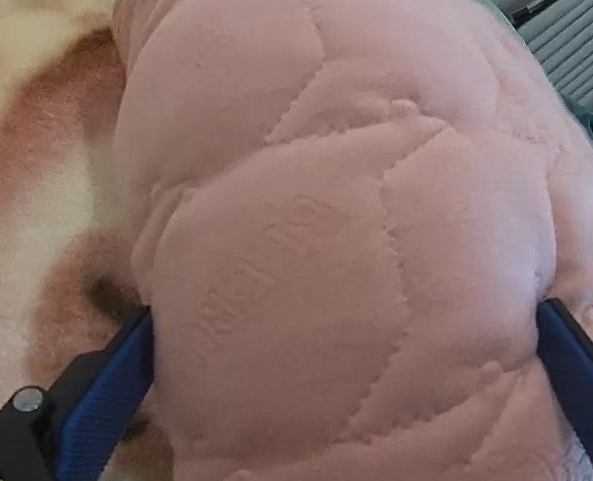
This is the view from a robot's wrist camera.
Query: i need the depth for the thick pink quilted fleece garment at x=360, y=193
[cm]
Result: 9.2 centimeters from the camera.
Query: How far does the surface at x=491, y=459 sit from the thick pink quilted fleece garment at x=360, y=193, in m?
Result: I'd say 0.064 meters.
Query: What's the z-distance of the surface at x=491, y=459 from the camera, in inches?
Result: About 3.1 inches.
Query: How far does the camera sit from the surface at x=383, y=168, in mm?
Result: Estimated at 93 millimeters.
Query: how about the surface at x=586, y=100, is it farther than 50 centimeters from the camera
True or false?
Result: True
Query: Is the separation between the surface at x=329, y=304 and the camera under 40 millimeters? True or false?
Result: False
